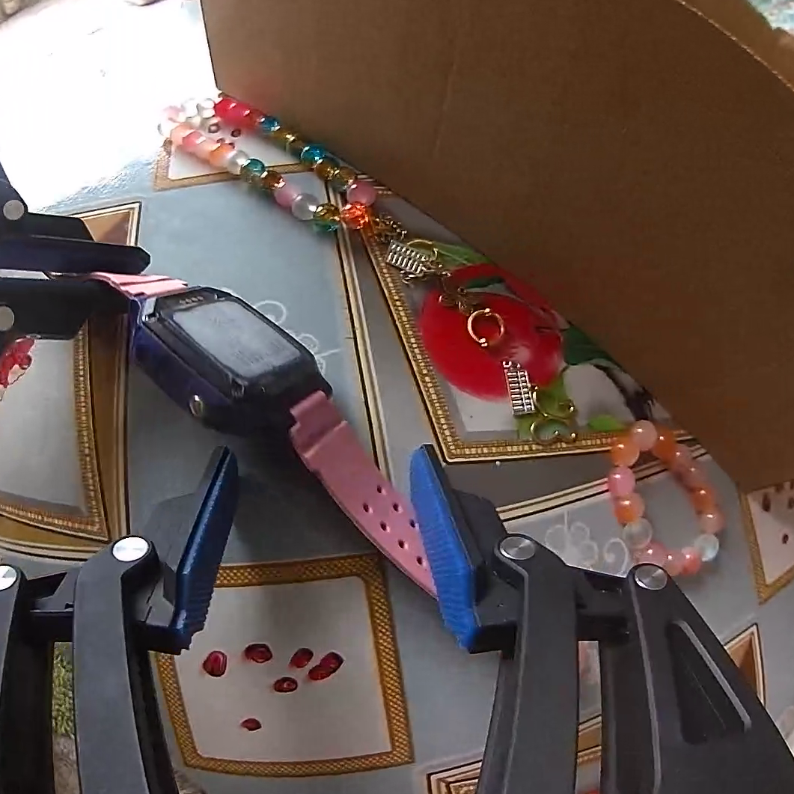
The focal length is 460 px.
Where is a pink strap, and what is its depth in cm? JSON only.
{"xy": [327, 444], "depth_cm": 11.3}
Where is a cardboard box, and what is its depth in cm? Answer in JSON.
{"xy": [548, 79], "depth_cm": 7.9}
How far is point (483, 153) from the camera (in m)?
0.109
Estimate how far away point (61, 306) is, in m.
0.120
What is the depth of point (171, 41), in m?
0.185
